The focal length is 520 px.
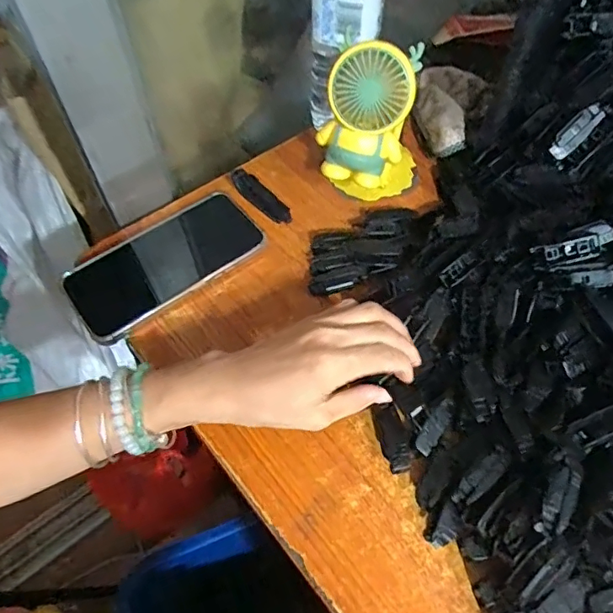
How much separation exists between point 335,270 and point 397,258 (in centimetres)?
5.3

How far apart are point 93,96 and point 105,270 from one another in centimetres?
34.8

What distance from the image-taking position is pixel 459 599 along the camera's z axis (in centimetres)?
32.0

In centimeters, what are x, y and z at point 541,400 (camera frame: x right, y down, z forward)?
(16.1, 6.4, 34.8)

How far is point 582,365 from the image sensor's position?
34.2cm

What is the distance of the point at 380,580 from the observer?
12.82 inches

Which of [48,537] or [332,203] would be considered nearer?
[332,203]

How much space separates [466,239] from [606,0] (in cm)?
23.1

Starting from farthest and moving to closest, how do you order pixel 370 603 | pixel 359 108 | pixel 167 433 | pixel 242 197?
pixel 242 197
pixel 359 108
pixel 167 433
pixel 370 603

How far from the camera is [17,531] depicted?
86.2 centimetres

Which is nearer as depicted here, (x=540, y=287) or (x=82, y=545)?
(x=540, y=287)

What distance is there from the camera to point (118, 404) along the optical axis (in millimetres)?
328

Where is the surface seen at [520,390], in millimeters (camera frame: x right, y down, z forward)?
(150, 59, 356)

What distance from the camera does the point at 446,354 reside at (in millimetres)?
387

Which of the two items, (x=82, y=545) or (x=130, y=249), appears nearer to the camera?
(x=130, y=249)

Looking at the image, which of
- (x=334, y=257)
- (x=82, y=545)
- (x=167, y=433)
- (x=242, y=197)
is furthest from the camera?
(x=82, y=545)

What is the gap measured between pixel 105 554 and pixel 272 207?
68.4 centimetres

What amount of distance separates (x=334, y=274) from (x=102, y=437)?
0.217 metres

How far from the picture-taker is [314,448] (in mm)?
371

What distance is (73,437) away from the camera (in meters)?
0.336

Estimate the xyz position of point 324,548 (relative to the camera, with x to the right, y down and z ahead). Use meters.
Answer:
(0.012, 0.159, 0.338)

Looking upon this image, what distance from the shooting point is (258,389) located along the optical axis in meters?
0.316

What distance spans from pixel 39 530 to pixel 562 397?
85.9 centimetres
